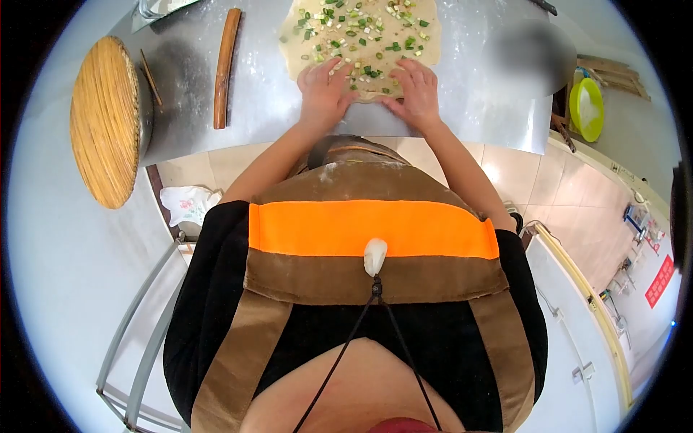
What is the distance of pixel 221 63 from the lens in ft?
1.059

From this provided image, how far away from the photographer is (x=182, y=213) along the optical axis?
4.610 feet

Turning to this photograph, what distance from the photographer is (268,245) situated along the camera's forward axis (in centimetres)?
17.4

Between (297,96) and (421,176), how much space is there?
0.335 metres

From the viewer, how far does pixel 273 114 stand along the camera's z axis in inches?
16.54

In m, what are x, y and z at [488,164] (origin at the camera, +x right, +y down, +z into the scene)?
(0.953, -0.360, 1.255)

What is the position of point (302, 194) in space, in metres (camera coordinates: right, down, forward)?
(-0.043, -0.022, 0.208)

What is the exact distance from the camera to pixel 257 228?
181 millimetres

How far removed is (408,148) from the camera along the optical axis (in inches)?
47.70

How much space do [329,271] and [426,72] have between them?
360 millimetres

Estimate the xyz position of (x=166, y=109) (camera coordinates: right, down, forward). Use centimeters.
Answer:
(-48.0, -28.8, 38.7)

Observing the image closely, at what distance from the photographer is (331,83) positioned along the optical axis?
333 mm

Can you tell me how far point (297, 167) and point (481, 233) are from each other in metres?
0.270

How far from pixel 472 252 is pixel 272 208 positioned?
191 mm

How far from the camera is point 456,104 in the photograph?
40.1cm

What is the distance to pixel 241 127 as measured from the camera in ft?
1.416
